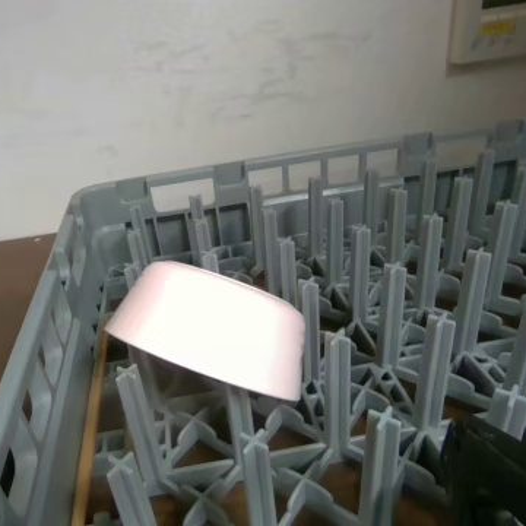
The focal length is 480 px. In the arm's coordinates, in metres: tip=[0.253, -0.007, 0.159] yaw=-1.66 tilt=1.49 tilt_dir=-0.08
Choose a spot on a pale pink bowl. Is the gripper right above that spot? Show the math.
Pale pink bowl: pixel (209, 323)
Where the gripper would land: below the picture
Offset right in the picture ≈ -0.008 m
Offset up in the picture ≈ 0.124 m
Picture right, in the arm's axes = (cos(yaw), sin(yaw)) = (cos(-1.66), sin(-1.66)) = (-0.089, -0.996)
Picture up, in the arm's axes = (-sin(yaw), cos(yaw)) = (0.996, -0.089)
Move = offset right · picture right + offset up · picture up = -0.008 · (-0.089, -0.996) + 0.124 · (0.996, -0.089) = (0.124, -0.003) m
Goal = tip + move = (0.253, -0.007) + (0.124, -0.003) = (0.377, -0.010) m
Length of the move = √(0.124² + (-0.003)²) = 0.124 m
Lined up (within 0.02 m)? 0.124 ≥ 0.02, so no
